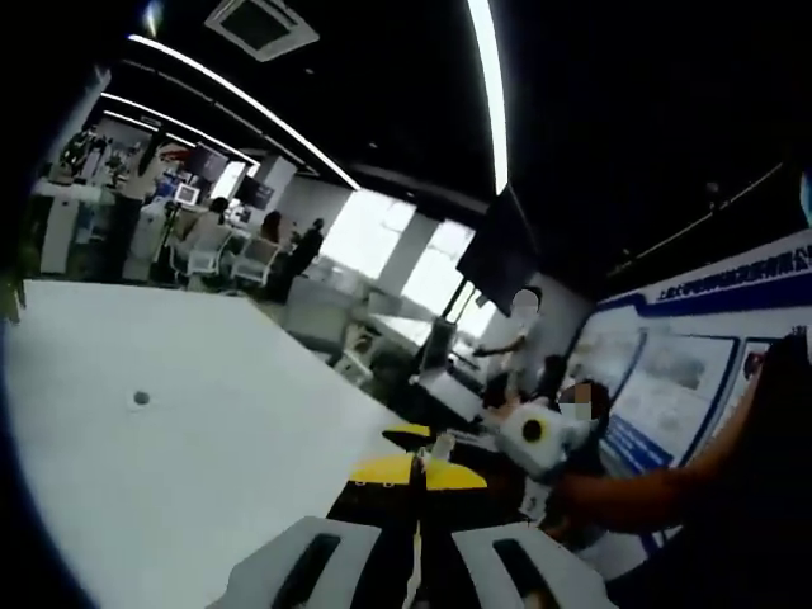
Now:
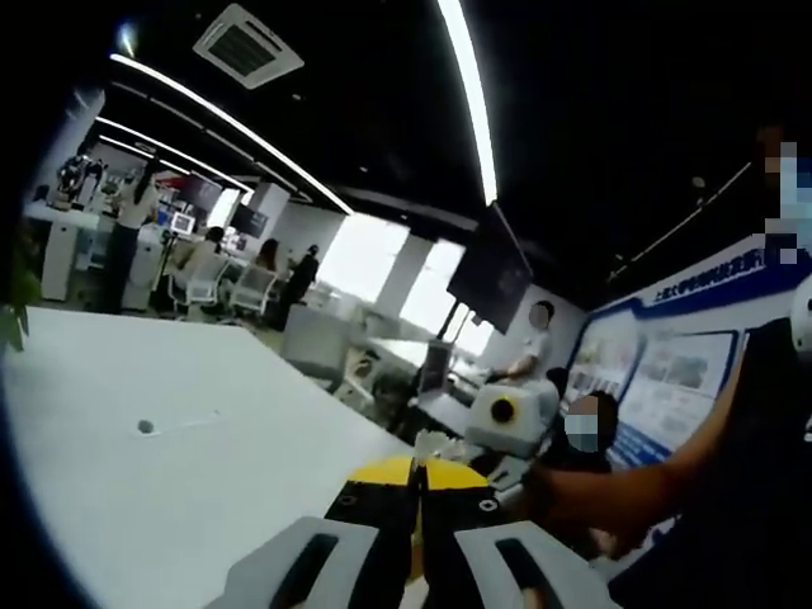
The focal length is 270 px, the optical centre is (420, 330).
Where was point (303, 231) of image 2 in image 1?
[309, 205]
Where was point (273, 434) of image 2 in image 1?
[272, 407]
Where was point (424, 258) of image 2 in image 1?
[429, 237]
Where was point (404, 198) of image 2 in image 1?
[411, 176]
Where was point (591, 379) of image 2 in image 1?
[589, 370]
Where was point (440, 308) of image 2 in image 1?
[444, 288]
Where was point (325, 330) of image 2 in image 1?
[326, 304]
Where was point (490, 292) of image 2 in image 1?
[497, 276]
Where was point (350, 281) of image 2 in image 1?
[353, 256]
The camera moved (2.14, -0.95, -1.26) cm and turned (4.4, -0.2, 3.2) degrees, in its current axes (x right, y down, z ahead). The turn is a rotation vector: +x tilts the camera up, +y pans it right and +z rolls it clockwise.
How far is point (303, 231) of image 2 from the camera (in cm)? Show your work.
Same point in image 1: (309, 205)
Lens distortion: too large to triangulate
Depth by eye ≈ 556.4 cm
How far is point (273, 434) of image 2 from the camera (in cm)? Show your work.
Same point in image 1: (272, 407)
Lens distortion: too large to triangulate
Depth by eye ≈ 56.2 cm
